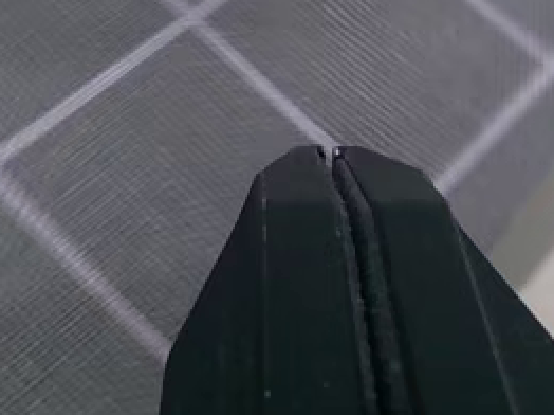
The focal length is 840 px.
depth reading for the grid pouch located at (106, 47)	11.2 centimetres
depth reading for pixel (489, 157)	12.4 centimetres
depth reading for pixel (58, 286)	9.5 centimetres
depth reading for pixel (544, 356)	6.6 centimetres
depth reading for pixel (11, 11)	11.1 centimetres
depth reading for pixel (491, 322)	6.7 centimetres
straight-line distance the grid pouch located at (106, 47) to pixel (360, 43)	3.8 centimetres
